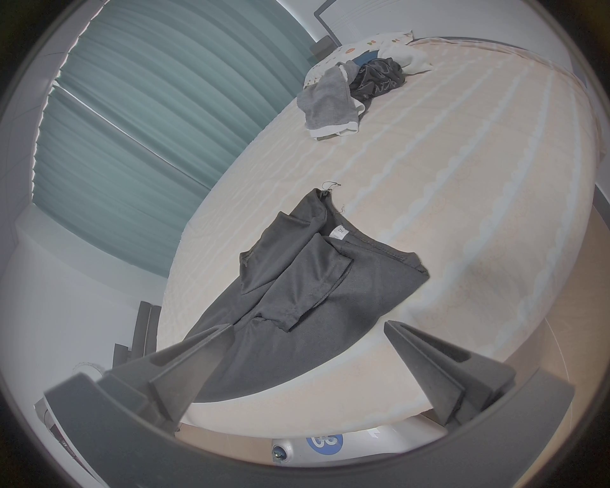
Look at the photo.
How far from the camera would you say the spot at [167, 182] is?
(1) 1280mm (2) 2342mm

(1) 1280mm

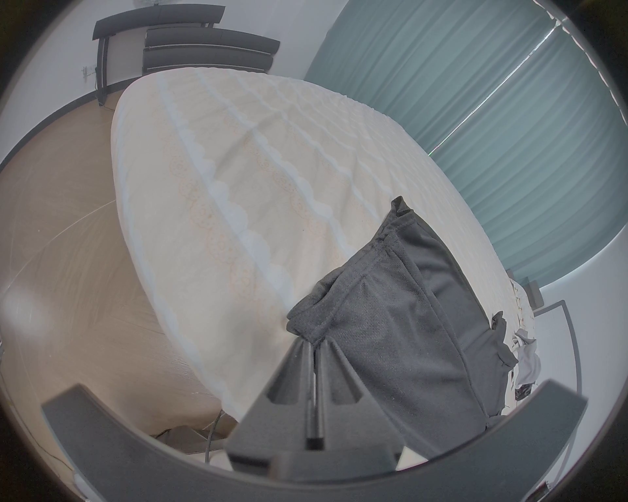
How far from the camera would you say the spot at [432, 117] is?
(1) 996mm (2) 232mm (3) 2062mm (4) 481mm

(1) 996mm

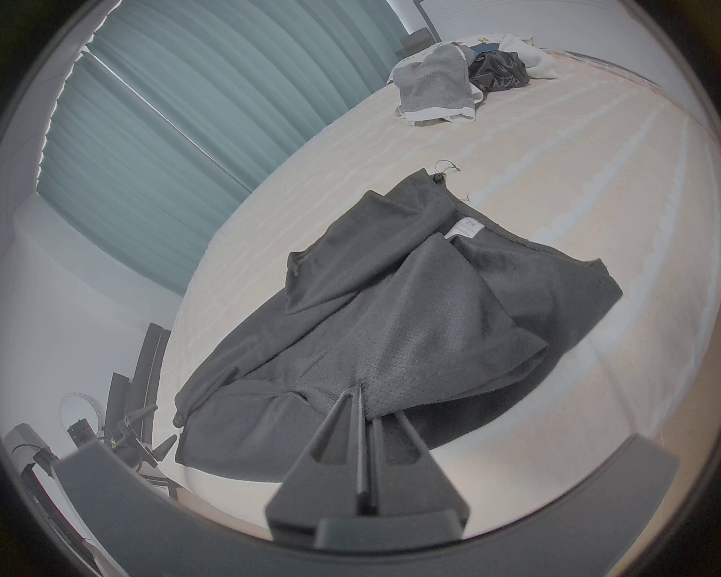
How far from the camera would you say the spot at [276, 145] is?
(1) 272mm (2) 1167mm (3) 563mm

(2) 1167mm

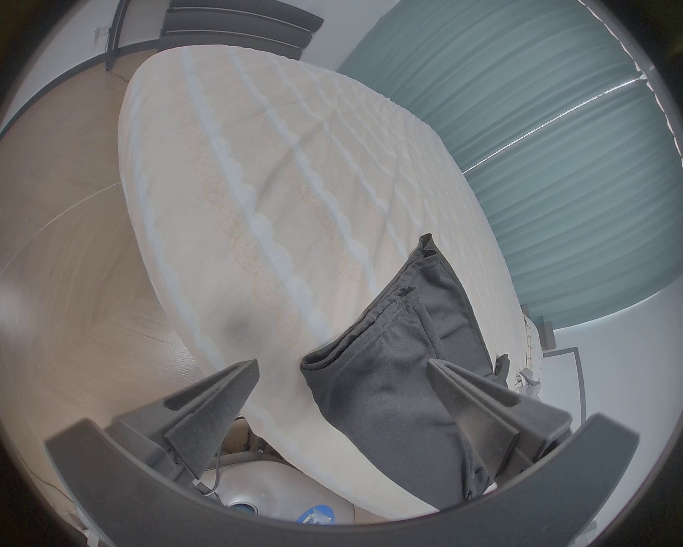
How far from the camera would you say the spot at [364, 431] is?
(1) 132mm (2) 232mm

(1) 132mm

